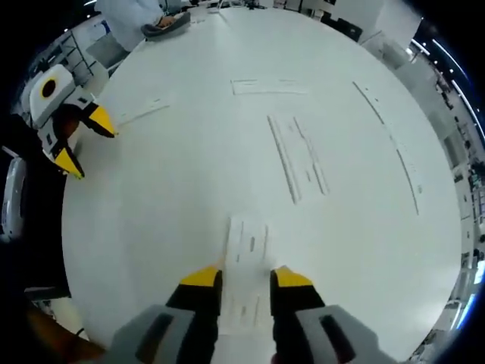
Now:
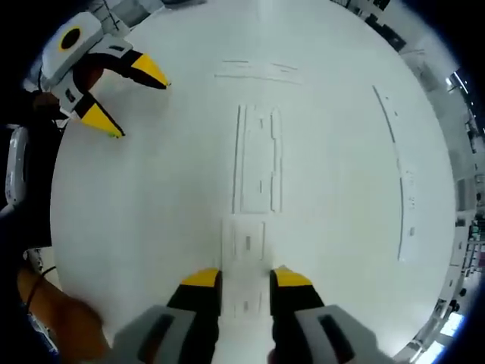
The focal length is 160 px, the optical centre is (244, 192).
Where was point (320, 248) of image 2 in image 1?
[365, 215]
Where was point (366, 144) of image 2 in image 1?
[367, 133]
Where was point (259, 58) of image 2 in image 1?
[270, 80]
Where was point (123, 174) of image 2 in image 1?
[180, 194]
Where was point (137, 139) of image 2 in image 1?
[188, 158]
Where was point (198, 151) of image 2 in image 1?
[258, 160]
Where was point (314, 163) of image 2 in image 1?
[341, 154]
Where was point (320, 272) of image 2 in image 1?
[371, 234]
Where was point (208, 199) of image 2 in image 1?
[279, 197]
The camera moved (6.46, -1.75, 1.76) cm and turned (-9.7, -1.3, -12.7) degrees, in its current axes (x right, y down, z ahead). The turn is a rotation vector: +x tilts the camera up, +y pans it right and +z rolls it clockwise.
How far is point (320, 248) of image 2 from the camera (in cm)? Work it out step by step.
In image 1: (365, 215)
Lens distortion: too large to triangulate
Depth ≈ 12.3 cm
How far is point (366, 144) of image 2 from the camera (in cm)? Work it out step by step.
In image 1: (367, 133)
Lens distortion: too large to triangulate
Depth ≈ 13.9 cm
